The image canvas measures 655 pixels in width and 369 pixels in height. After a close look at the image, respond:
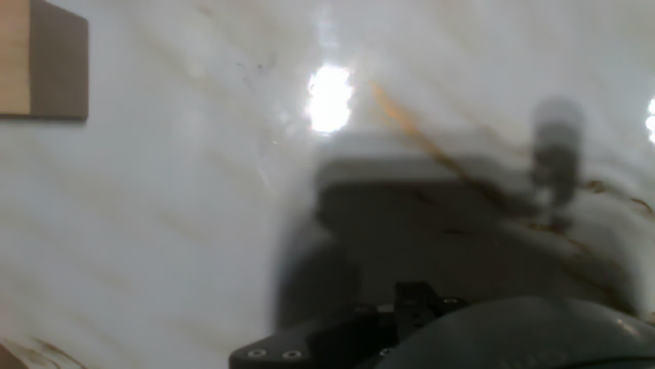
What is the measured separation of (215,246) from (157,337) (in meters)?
0.059

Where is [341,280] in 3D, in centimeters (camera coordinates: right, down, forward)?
(0.4, 5.0, 24.9)

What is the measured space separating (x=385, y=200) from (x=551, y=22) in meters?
0.124

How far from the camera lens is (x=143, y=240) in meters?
0.246

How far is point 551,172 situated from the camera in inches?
9.62

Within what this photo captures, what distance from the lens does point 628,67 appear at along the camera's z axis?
9.45 inches

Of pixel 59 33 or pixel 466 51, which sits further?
pixel 466 51

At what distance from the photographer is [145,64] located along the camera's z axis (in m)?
0.237

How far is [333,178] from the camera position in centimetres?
24.4

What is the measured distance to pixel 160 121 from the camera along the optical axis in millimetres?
240

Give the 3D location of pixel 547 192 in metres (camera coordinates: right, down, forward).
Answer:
(0.112, 0.003, 0.245)

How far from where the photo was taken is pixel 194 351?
9.91 inches

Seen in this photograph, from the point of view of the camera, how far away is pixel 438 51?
0.782 ft

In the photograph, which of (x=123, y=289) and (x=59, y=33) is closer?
(x=59, y=33)

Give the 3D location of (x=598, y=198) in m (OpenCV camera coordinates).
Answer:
(0.140, 0.006, 0.246)

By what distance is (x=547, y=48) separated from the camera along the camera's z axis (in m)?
0.239

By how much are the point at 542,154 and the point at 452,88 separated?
5.9 centimetres

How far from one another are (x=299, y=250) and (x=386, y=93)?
94 millimetres

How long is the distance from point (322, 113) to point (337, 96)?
0.011 metres

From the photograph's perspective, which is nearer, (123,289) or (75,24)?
(75,24)

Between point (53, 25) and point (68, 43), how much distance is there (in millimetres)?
14
